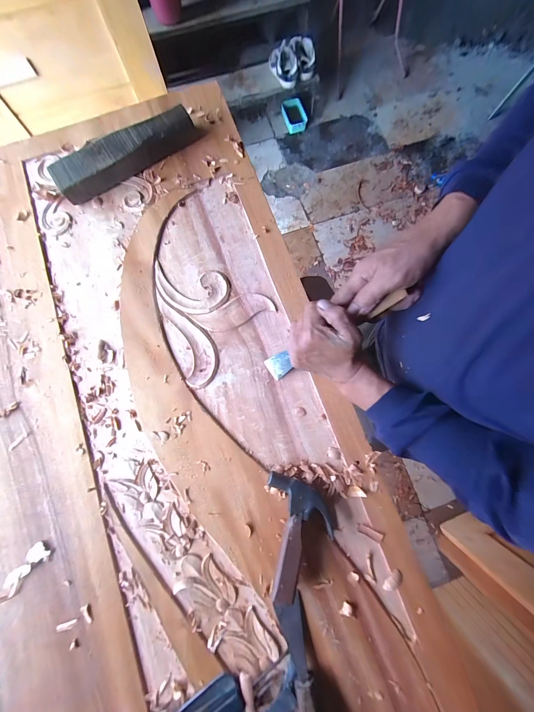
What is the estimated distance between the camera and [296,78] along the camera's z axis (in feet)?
4.42

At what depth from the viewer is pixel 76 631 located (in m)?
0.36

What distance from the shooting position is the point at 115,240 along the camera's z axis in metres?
0.48

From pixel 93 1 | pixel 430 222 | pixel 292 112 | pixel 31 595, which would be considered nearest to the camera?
pixel 430 222

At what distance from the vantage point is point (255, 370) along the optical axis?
1.437ft

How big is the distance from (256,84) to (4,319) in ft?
5.45

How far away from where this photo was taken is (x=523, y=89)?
4.652 ft

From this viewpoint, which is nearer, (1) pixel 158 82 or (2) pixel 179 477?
(2) pixel 179 477

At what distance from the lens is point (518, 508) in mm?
257

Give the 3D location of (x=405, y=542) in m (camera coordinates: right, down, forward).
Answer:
(0.196, 0.265, 0.382)

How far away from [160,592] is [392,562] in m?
0.33

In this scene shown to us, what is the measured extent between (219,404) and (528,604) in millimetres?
1084

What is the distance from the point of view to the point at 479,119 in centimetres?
151.5

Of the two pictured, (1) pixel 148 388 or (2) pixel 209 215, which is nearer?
(1) pixel 148 388

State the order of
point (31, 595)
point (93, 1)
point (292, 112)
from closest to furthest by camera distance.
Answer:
point (31, 595) → point (93, 1) → point (292, 112)

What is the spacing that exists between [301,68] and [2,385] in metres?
1.84

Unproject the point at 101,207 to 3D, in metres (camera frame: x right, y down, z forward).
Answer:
(-0.300, -0.269, 0.490)

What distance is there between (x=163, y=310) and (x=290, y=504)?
35.9 centimetres

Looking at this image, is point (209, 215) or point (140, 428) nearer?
point (140, 428)

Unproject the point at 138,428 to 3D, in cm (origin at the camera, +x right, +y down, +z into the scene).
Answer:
(-20.1, 11.3, 42.2)

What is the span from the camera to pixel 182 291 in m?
0.46

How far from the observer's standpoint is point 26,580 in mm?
375

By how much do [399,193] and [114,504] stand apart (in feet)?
6.09
